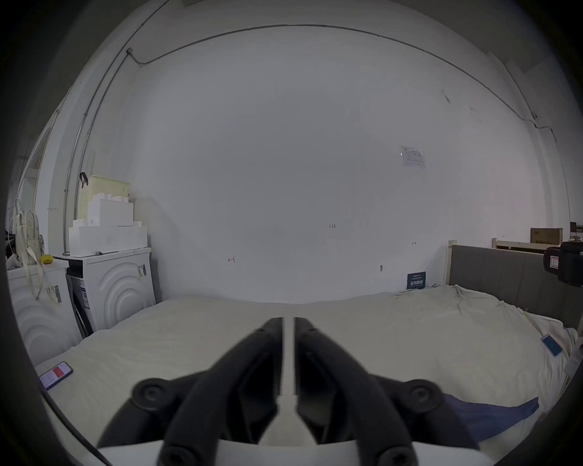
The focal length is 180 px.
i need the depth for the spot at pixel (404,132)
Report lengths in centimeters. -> Approximately 111.2 centimeters.
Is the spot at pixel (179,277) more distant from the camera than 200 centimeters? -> No
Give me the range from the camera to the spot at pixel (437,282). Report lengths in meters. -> Close to 1.112 meters.
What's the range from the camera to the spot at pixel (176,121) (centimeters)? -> About 114.0 centimeters.
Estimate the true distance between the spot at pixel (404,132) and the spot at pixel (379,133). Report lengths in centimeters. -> Approximately 24.0 centimeters.
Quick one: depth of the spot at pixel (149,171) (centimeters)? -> 114.6 centimeters.
